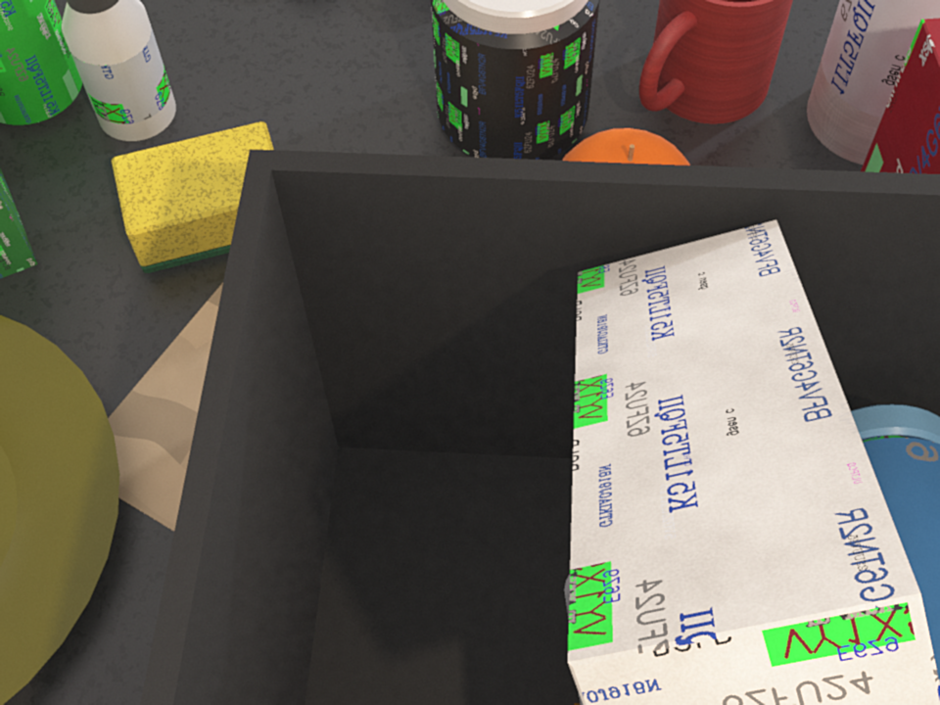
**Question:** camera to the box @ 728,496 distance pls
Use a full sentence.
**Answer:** Seen from the camera, the box @ 728,496 lies at a depth of 11.3 inches.

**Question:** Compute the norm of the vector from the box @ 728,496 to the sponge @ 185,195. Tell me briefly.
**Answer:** Straight-line distance, the box @ 728,496 to the sponge @ 185,195: 17.4 inches.

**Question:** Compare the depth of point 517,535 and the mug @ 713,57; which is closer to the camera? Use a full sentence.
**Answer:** Comparing point 517,535 with the mug @ 713,57, the nearer to the camera is point 517,535.

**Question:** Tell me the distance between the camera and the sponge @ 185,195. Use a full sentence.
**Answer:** The estimated depth of the sponge @ 185,195 from the camera is 25.9 inches.

